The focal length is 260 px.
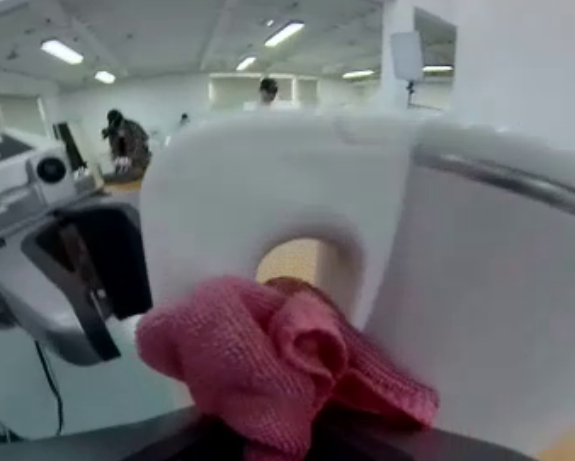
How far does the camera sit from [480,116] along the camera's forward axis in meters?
2.496

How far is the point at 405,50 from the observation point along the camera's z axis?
1886mm

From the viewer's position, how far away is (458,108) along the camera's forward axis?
2772 mm

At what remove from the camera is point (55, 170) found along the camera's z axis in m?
0.134

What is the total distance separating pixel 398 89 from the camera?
2.443 metres
